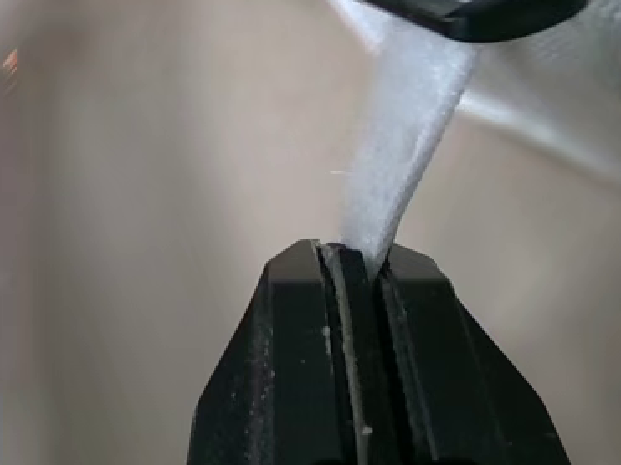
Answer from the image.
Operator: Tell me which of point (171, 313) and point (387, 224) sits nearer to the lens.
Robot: point (387, 224)
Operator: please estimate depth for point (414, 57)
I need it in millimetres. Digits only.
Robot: 75
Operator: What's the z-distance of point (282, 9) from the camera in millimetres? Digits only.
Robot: 188
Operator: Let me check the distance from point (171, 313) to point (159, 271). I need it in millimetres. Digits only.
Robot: 14
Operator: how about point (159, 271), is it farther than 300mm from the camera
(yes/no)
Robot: No.
